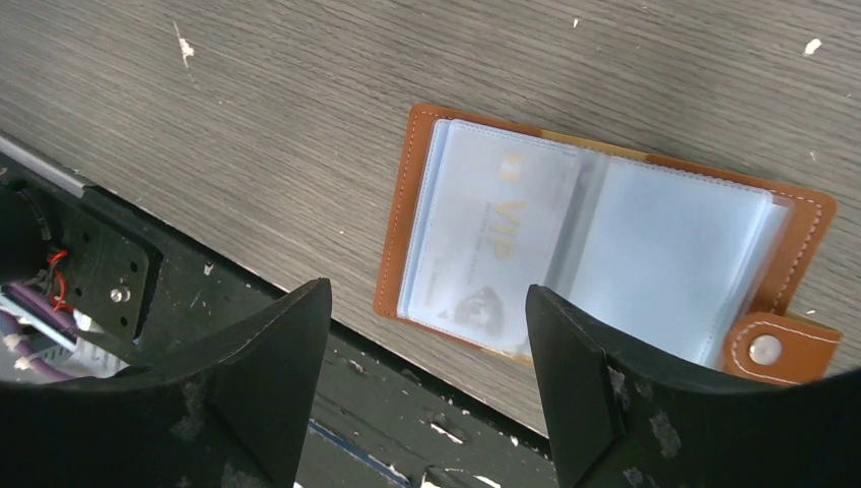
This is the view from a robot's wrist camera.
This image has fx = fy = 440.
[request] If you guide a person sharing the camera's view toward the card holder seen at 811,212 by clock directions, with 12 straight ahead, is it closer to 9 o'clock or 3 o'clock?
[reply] 3 o'clock
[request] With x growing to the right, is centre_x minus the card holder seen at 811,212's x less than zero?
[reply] Yes
